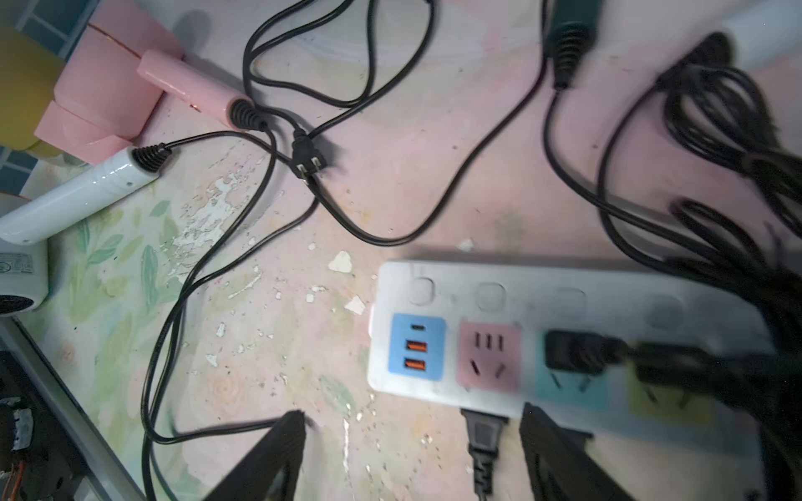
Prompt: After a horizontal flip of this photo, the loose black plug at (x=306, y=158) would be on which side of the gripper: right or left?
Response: right

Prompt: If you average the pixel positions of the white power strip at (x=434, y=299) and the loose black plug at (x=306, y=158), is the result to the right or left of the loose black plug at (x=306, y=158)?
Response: right

